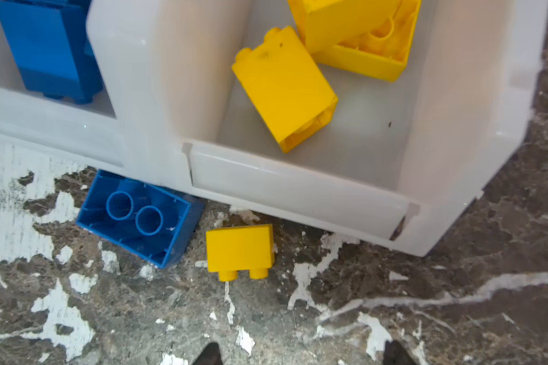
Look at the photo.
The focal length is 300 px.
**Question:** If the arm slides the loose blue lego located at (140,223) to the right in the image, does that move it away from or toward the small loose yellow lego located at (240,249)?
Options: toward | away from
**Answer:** toward

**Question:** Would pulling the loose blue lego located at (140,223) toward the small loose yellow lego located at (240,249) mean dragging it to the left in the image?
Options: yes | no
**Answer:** no

